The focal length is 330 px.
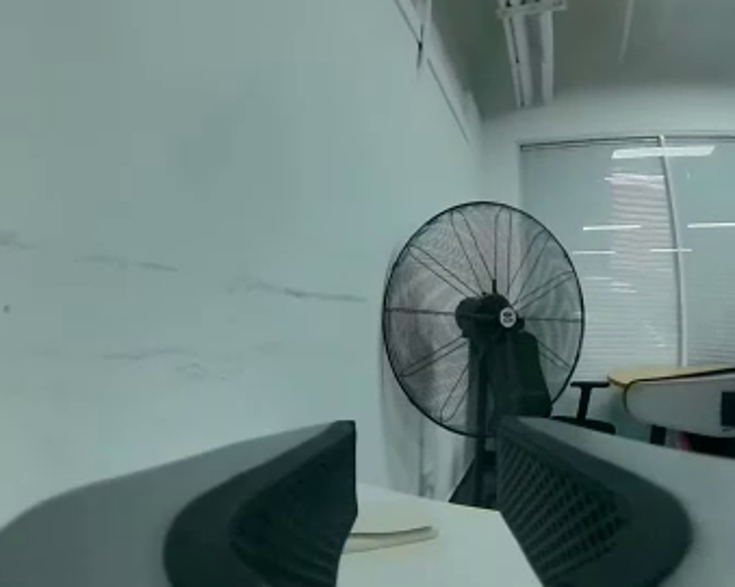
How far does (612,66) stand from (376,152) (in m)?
2.393

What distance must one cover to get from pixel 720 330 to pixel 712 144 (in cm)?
129.8

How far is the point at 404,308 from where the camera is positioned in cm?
94.6

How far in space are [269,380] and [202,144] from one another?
0.390 meters

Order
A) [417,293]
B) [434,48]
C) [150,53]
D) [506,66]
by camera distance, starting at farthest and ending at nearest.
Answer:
1. [506,66]
2. [434,48]
3. [417,293]
4. [150,53]

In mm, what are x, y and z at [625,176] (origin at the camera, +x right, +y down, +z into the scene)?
(1717, -778, 1702)

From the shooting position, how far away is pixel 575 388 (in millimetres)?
1765

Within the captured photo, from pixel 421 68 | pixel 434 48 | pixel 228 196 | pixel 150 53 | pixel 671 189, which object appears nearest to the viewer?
pixel 150 53

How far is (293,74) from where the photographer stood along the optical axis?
566 mm

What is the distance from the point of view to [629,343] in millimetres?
1649

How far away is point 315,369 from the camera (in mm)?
668

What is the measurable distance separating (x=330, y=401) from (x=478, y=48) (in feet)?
9.626

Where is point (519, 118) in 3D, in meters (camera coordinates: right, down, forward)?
(1.114, -1.323, 2.078)

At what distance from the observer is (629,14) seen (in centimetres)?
121.8

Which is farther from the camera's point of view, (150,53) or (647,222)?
(647,222)

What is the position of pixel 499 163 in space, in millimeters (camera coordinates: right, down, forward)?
(946, -947, 2129)

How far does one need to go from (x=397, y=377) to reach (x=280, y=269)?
48.7cm

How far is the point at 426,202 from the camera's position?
3.929 feet

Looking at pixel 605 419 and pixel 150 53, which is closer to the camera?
pixel 150 53

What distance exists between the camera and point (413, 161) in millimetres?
1080

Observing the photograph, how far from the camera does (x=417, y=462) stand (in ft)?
3.706

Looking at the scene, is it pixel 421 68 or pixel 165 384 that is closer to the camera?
pixel 165 384

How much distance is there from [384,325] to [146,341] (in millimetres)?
623
